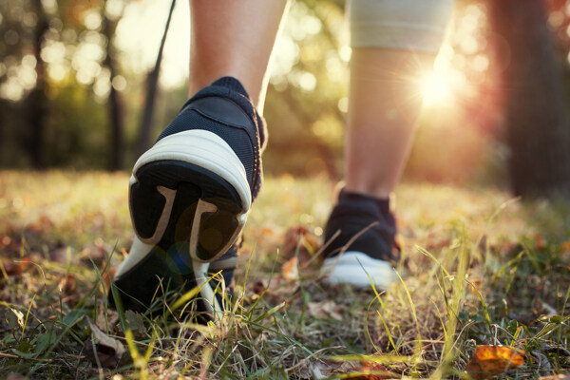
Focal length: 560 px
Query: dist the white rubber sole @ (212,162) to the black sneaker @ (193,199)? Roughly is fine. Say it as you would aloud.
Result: thirty-four millimetres
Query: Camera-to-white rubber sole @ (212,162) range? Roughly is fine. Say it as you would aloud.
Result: four hundred two millimetres
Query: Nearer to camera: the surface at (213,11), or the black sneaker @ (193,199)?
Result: the black sneaker @ (193,199)
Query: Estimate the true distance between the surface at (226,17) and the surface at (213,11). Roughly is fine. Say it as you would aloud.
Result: fourteen millimetres
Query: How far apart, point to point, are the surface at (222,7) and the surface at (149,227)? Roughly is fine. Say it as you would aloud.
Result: two hundred one millimetres
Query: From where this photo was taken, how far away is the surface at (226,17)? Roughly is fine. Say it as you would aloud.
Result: four hundred eighty-four millimetres
